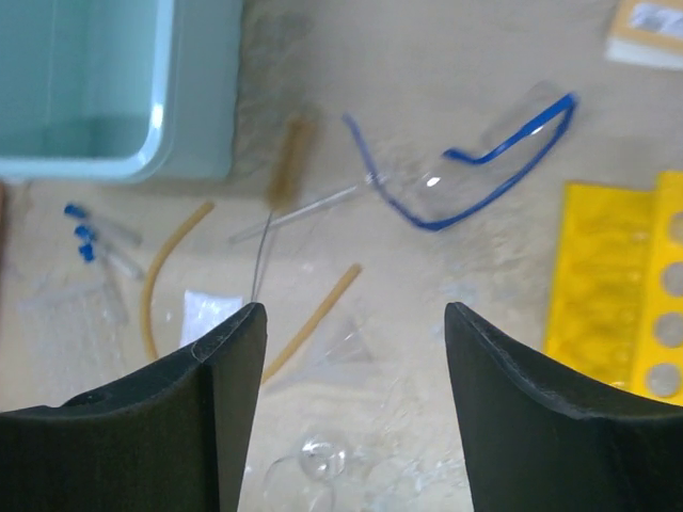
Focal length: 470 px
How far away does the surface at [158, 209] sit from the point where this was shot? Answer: roughly 46 centimeters
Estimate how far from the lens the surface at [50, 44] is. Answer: roughly 44 centimeters
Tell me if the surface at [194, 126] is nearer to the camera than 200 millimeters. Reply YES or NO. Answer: NO
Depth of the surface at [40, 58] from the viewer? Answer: roughly 43 centimeters
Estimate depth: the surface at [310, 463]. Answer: roughly 42 centimeters
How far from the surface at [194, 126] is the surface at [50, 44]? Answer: roughly 20 centimeters
